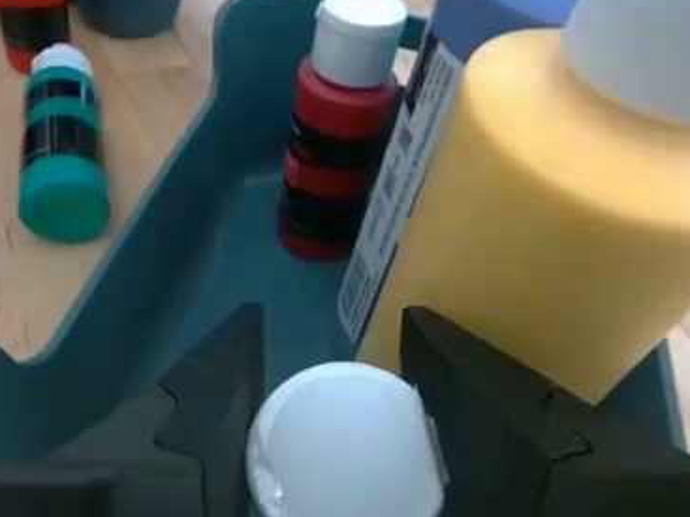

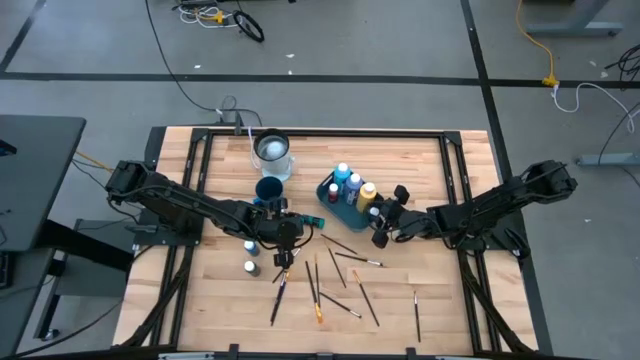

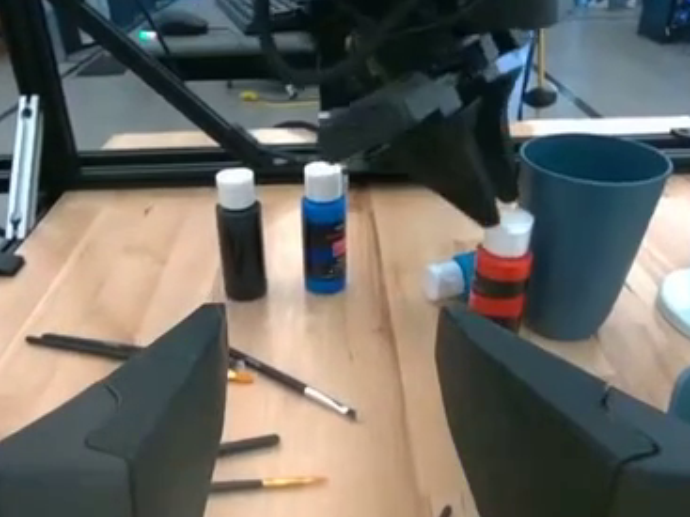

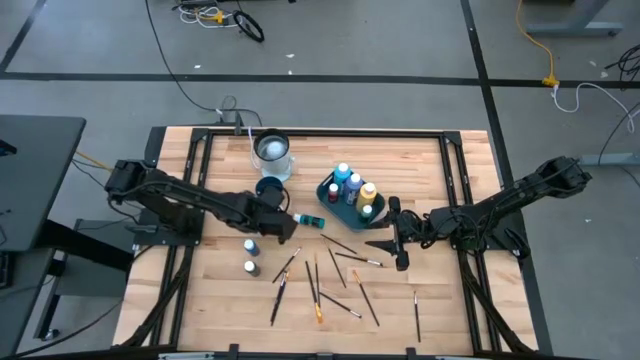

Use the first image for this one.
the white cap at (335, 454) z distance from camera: 8cm
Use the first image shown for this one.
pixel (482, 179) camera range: 9cm
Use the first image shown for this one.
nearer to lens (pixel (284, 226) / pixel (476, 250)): Pixel (476, 250)
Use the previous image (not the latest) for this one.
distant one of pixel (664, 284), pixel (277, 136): Pixel (277, 136)
